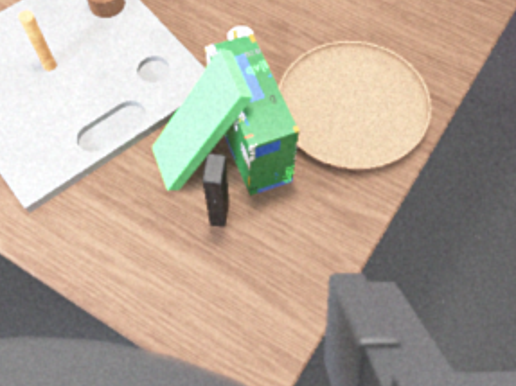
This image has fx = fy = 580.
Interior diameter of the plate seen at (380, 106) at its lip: 14.1 cm
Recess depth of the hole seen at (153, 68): 0.8 cm
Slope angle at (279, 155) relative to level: 90°
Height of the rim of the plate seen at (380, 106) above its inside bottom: 1.0 cm
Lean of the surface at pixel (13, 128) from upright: 90°
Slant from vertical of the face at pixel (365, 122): 90°
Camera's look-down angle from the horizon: 63°
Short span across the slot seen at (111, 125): 3.3 cm
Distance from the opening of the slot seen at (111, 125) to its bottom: 0.9 cm
